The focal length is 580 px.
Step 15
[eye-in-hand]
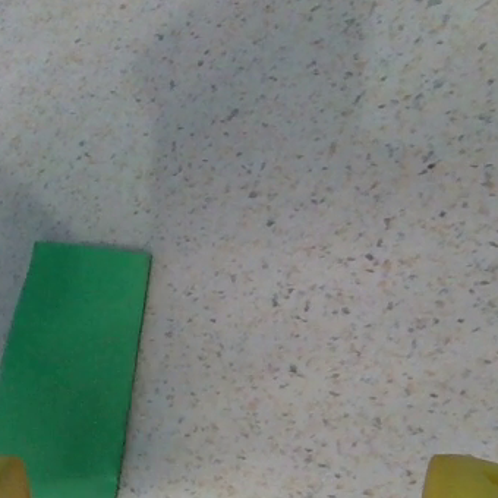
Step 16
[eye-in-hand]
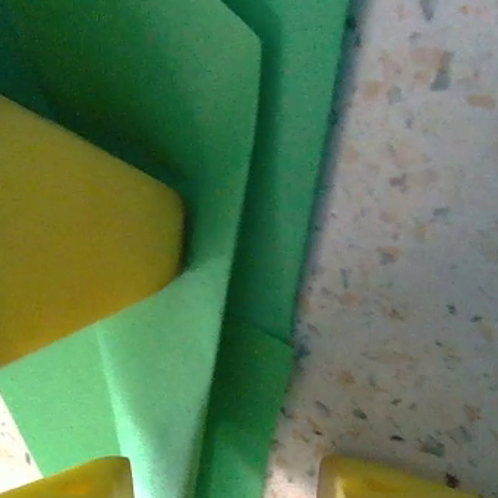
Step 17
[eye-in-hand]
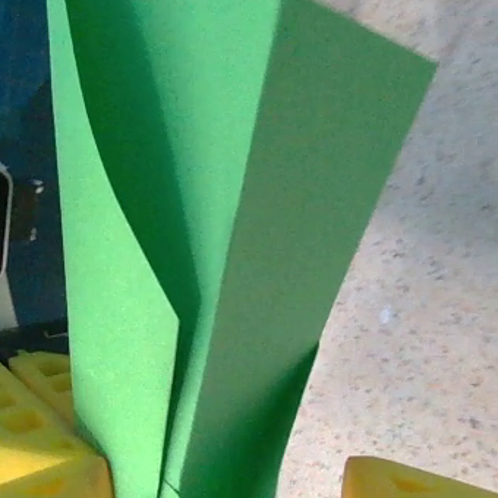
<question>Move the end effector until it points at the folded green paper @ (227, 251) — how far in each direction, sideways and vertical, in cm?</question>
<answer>right: 0.1 cm and up: 3.2 cm</answer>
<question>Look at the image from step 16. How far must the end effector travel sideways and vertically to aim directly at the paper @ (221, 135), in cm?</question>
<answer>left: 0.1 cm and up: 5.3 cm</answer>
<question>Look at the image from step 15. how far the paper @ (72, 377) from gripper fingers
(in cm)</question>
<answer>25.3 cm</answer>
